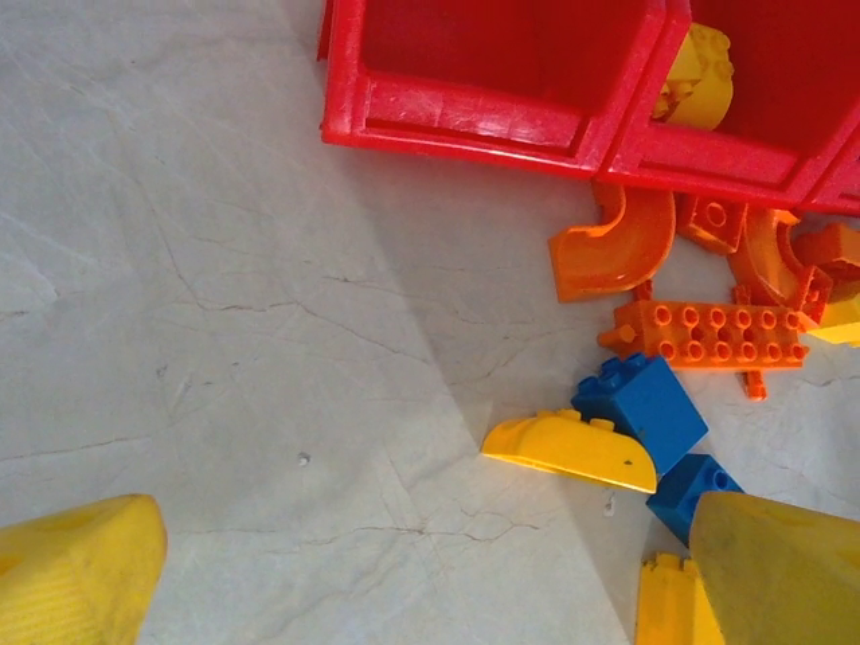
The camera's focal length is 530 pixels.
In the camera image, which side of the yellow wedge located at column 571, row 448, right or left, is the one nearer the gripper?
Left.
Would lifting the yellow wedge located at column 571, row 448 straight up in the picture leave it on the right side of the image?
Yes.
